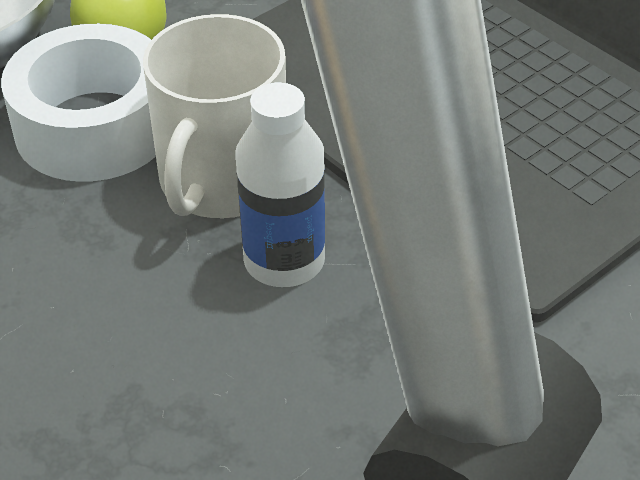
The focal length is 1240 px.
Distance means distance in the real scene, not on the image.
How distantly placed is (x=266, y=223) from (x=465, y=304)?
27.5 cm

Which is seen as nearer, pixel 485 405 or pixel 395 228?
pixel 395 228

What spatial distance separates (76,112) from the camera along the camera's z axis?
0.81m

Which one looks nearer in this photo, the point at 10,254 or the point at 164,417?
the point at 164,417

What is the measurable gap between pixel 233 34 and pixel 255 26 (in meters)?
0.02

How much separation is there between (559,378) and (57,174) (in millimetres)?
416

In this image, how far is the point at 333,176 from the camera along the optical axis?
833 millimetres

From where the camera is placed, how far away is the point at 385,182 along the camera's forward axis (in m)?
0.44

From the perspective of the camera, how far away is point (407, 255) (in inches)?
17.94

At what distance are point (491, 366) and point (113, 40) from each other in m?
0.47

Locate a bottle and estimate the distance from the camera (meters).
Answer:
[281,189], 0.705 meters

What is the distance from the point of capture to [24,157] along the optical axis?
2.768ft

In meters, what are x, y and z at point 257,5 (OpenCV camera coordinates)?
(-0.049, -0.183, 0.968)

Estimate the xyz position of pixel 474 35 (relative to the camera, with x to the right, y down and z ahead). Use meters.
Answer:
(0.051, -0.068, 0.413)

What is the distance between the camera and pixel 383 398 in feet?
2.32

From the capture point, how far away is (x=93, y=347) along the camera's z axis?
734mm

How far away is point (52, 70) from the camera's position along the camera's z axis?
34.09 inches
